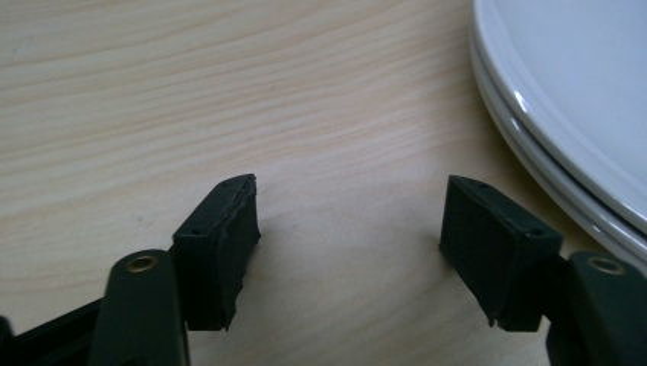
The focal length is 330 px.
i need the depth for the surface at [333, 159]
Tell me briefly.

The surface at [333, 159] lies at roughly 0.120 meters from the camera.

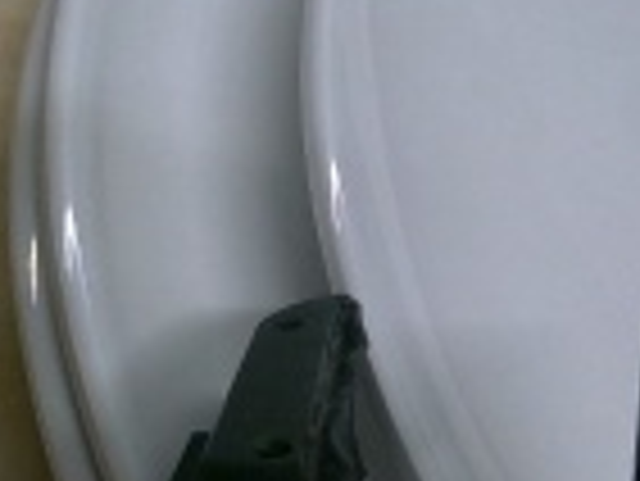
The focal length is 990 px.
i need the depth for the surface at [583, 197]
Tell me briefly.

The surface at [583, 197] lies at roughly 0.161 meters from the camera.

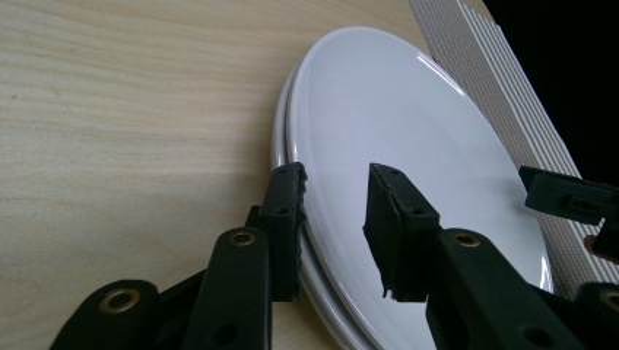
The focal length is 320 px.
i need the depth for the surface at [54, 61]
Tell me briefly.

The surface at [54, 61] lies at roughly 0.109 meters from the camera.

